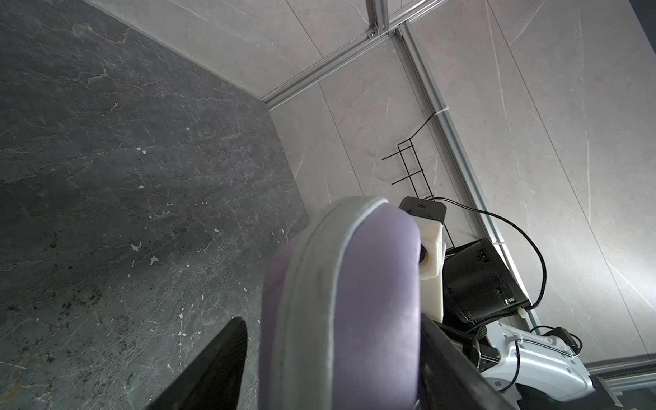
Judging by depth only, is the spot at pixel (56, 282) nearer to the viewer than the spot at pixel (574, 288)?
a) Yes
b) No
a
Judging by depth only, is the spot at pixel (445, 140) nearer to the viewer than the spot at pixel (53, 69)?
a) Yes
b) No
b
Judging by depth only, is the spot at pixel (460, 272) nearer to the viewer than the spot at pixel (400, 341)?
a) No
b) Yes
a
